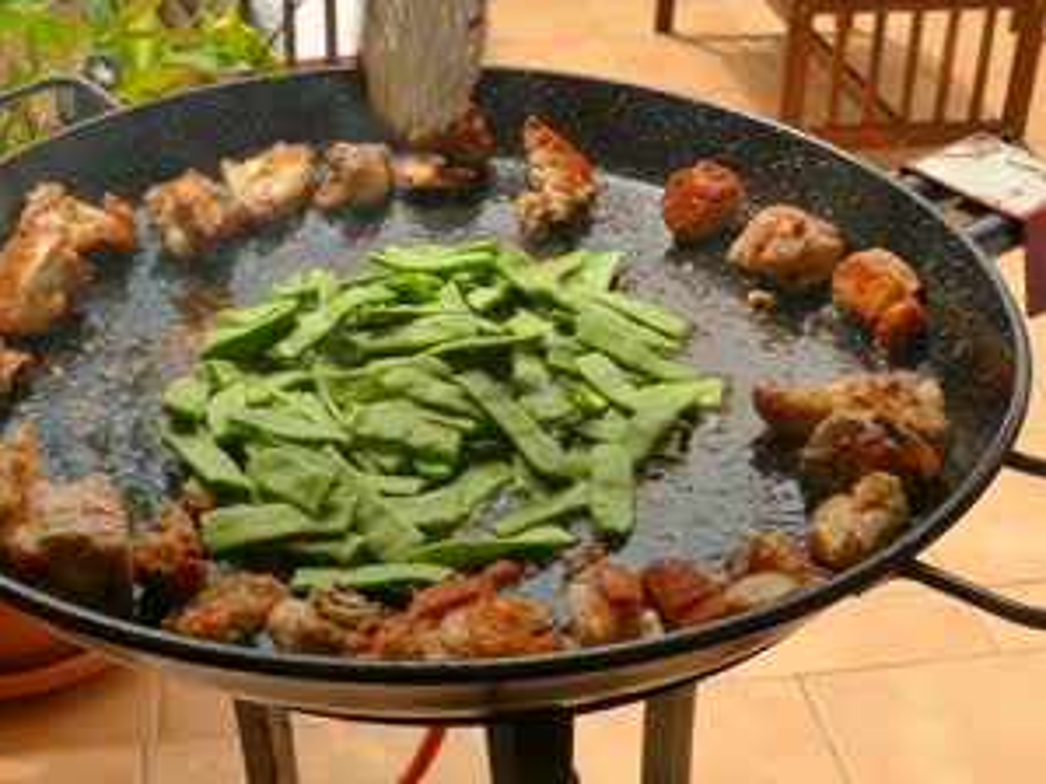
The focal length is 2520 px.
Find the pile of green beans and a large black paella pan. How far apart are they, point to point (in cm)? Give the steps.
Pile of green beans: pixel (432, 411), depth: about 102.6 cm
Large black paella pan: pixel (687, 281), depth: about 112.9 cm
Difference in the image plane: about 12.5 cm
Depth difference = 112.9 - 102.6 = 10.3 cm
Distance = sqrt(difference in the image plane^2 + depth difference^2) = sqrt(12.5^2 + 10.3^2) = 16.2 cm
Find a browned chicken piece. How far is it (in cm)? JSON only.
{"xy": [463, 621], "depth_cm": 91.5}
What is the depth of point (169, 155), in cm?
120.3
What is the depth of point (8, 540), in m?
0.944
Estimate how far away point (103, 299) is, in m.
1.112
